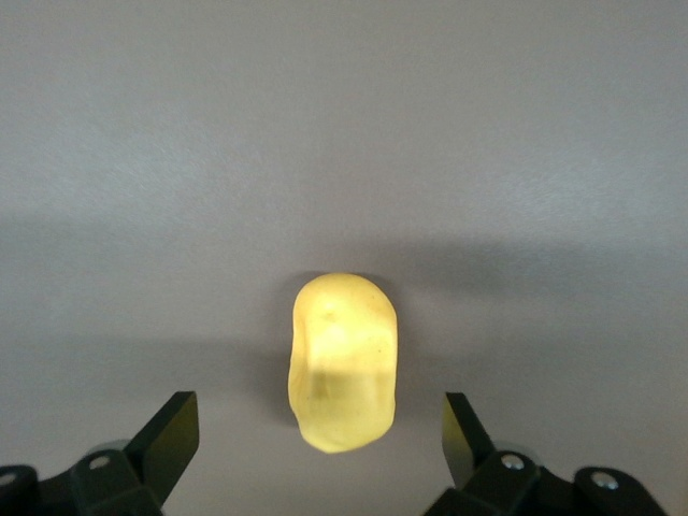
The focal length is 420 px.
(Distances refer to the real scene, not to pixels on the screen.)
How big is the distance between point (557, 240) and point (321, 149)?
5.05 inches

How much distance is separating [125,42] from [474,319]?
0.721ft

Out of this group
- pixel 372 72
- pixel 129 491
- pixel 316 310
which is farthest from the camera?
pixel 372 72

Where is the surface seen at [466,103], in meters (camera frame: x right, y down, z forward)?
(0.059, -0.079, 0.206)

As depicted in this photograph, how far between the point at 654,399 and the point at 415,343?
0.132 meters

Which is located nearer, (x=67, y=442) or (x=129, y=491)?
(x=129, y=491)

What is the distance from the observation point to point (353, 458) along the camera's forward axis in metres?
0.215

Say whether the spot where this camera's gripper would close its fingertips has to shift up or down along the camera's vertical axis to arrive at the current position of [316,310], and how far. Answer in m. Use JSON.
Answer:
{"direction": "up", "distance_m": 0.042}

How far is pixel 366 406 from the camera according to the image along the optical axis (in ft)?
0.580

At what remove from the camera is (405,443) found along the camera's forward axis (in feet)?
0.705

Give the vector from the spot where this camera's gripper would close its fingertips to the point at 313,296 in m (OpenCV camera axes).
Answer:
(-0.005, -0.047, 0.022)

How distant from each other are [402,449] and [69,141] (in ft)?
0.751

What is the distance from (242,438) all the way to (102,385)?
7.5 centimetres

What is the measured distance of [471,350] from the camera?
214 mm

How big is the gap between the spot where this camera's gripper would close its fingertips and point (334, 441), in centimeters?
2.2

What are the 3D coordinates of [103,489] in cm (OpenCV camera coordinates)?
(-5.5, 5.1, 9.3)

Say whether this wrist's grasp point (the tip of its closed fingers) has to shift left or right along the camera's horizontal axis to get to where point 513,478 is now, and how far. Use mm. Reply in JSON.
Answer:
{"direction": "right", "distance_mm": 50}

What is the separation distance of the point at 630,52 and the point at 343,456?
24.9cm

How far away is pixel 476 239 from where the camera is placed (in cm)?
21.1

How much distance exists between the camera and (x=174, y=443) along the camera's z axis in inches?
5.14

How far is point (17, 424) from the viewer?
20.8 centimetres

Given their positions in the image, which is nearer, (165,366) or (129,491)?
(129,491)

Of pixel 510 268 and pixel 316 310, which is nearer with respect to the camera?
pixel 316 310

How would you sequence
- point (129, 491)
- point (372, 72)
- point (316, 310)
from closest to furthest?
point (129, 491), point (316, 310), point (372, 72)

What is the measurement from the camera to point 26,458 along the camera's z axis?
0.211m

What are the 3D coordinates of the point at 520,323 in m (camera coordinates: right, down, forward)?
(0.089, 0.031, 0.214)

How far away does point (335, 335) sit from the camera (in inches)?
6.92
